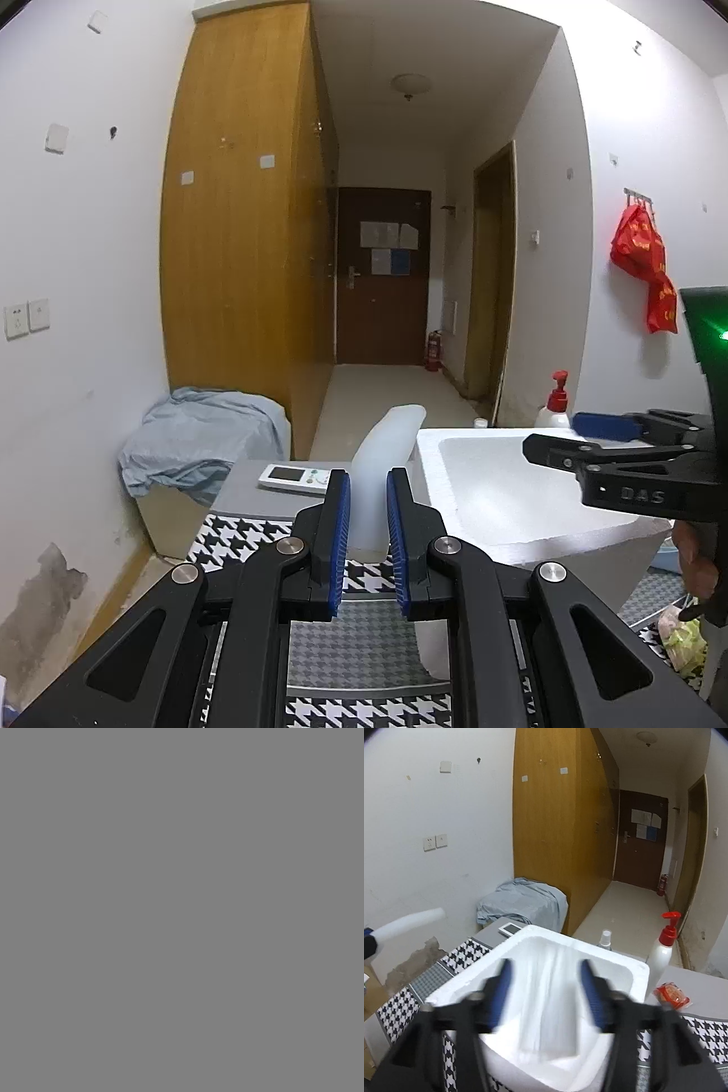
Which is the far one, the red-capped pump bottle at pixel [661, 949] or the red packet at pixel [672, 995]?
the red packet

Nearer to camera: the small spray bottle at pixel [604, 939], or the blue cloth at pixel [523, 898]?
the small spray bottle

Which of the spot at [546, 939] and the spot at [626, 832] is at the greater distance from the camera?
the spot at [626, 832]

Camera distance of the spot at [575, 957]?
about 19.8 cm

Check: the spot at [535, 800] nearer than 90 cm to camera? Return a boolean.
false

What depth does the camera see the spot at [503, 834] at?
about 134.9 cm

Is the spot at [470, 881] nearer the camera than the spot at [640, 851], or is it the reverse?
the spot at [470, 881]

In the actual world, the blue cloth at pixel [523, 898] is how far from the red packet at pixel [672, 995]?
about 116.4 cm

